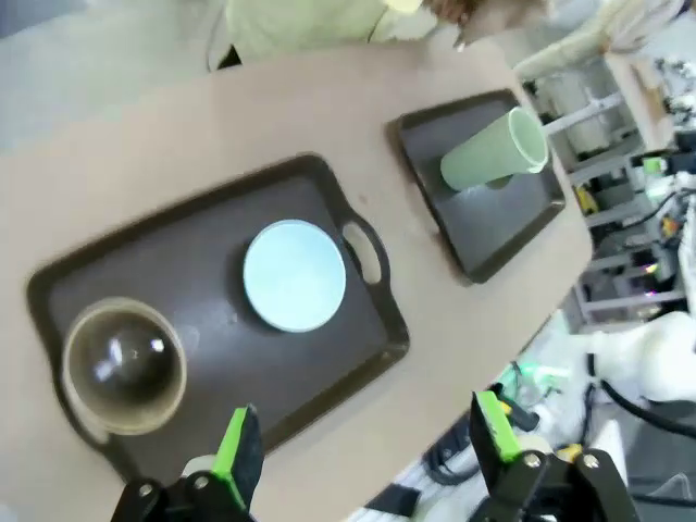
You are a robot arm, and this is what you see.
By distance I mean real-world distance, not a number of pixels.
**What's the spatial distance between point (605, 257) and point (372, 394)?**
about 2196 mm

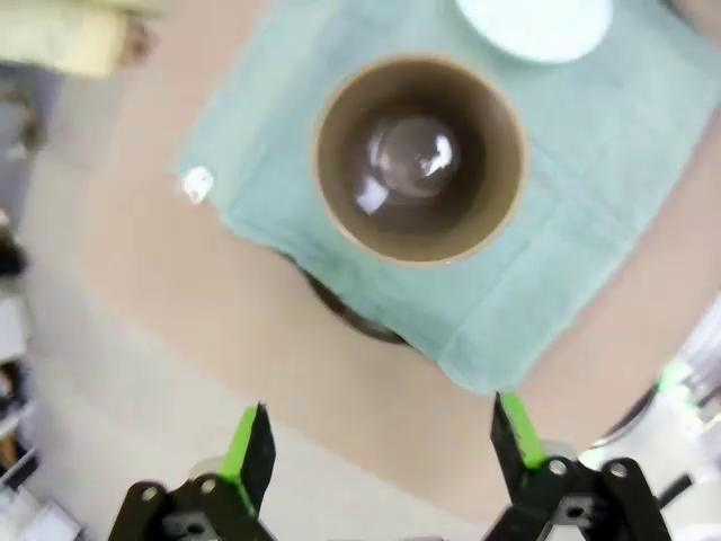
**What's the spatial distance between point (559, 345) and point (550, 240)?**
about 105 mm

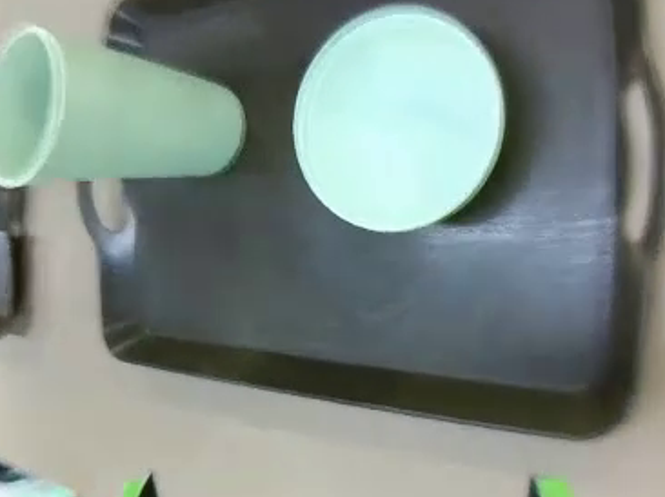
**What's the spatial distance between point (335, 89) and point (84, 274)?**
about 310 mm

